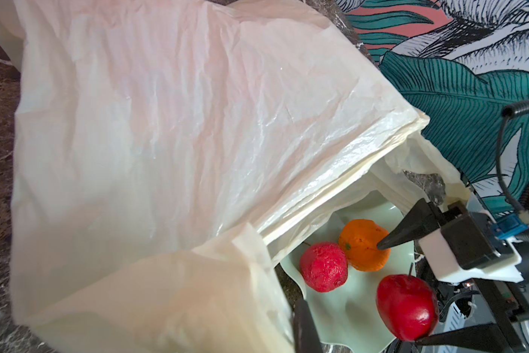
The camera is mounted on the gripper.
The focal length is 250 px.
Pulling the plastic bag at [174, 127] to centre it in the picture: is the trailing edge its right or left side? Left
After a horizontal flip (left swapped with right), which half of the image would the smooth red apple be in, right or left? Left
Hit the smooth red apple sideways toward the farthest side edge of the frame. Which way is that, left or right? Left
